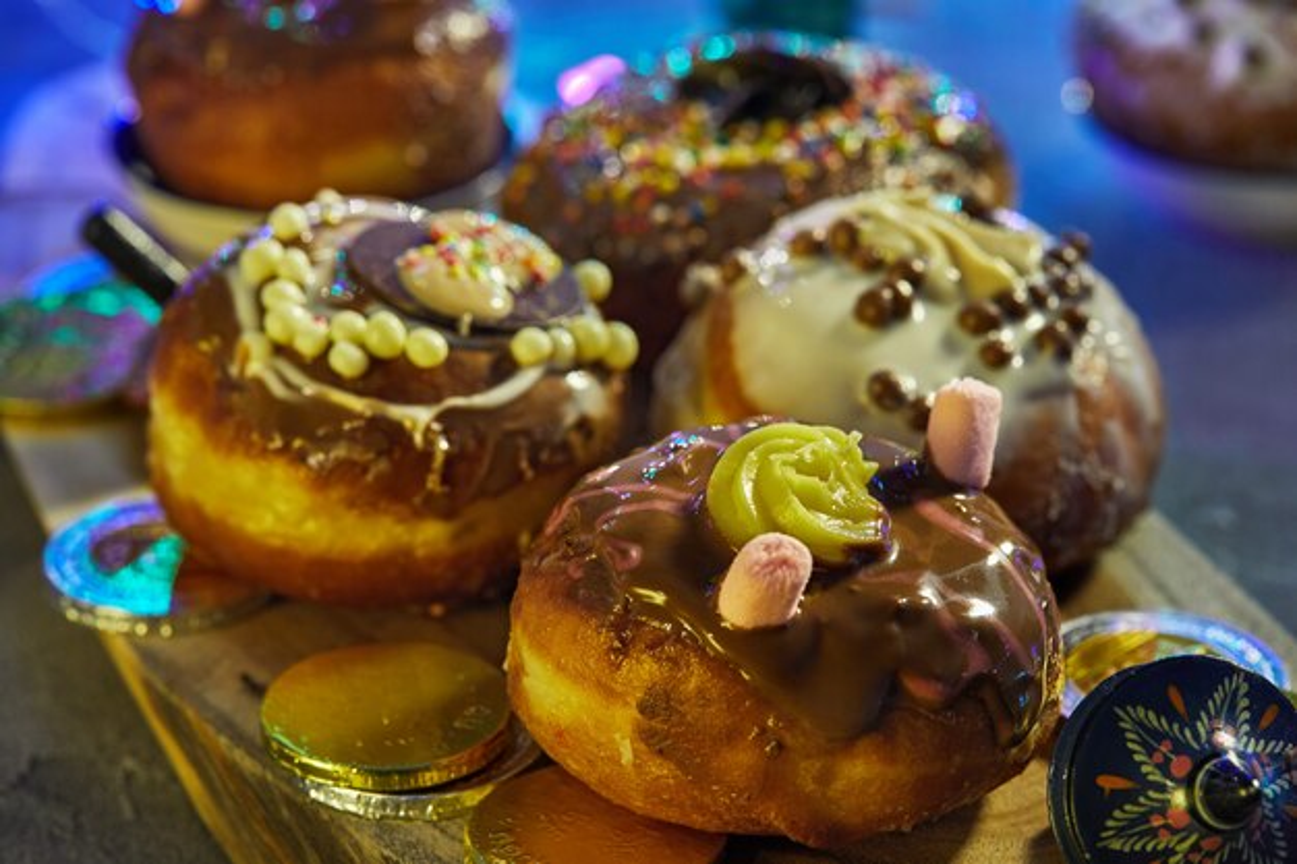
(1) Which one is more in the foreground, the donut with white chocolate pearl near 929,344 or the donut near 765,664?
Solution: The donut, I think.
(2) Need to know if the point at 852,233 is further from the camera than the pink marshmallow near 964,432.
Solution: Yes
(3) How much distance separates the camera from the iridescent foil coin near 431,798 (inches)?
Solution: Around 15.6 inches.
